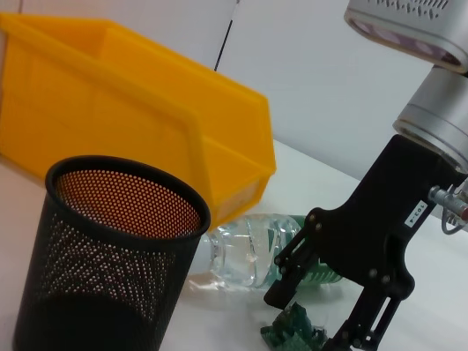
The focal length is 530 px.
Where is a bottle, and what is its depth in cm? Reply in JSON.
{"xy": [234, 256], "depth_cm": 39.7}
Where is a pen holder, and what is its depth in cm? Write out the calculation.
Location: (93, 244)
Endpoints: (30, 263), (179, 294)
Size in pixels = sqrt((179 - 30)**2 + (294 - 263)**2) = 152 px
Real size ~ 7.6 cm
Depth = focal length * real size / size in pixels = 530 * 7.6 / 152 = 26.5 cm
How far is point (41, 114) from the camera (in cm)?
43.4
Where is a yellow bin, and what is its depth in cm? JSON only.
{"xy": [92, 88], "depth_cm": 40.7}
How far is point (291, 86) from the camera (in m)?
0.814
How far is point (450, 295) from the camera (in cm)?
56.4
